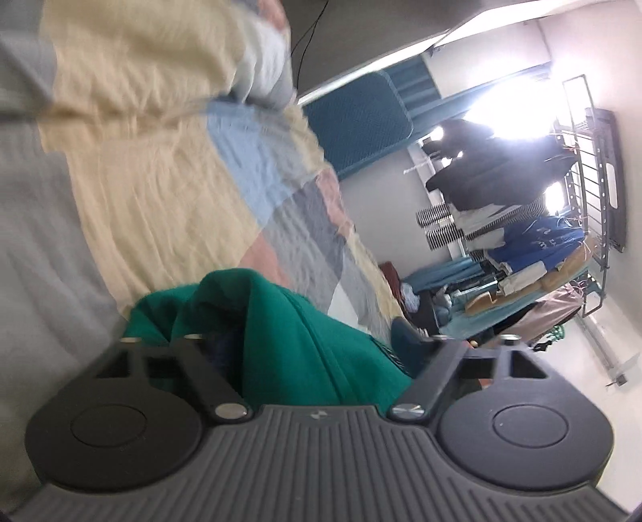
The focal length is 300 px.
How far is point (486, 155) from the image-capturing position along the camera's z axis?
52.06 inches

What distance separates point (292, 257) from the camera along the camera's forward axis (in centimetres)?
46.7

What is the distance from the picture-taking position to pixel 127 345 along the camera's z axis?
3.20 inches

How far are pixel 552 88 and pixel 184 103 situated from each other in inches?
102.72

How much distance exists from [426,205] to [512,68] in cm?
138.5

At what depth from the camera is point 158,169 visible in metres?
0.246

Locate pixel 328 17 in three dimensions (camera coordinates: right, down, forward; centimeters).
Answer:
(3.1, -104.4, 105.3)

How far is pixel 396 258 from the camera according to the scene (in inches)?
102.72

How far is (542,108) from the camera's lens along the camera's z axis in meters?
1.665

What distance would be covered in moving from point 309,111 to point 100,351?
133.1 cm

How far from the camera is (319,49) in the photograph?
1.133m

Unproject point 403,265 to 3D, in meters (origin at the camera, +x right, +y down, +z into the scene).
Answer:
(0.739, 0.127, 2.636)

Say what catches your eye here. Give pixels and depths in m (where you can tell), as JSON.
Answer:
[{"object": "bed", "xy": [153, 208], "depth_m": 0.227}, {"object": "green garment", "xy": [289, 341]}]

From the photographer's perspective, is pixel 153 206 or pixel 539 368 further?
pixel 153 206

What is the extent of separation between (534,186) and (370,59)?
100.5 centimetres

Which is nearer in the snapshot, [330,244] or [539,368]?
[539,368]

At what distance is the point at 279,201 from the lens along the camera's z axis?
490 millimetres

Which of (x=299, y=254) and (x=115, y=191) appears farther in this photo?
(x=299, y=254)
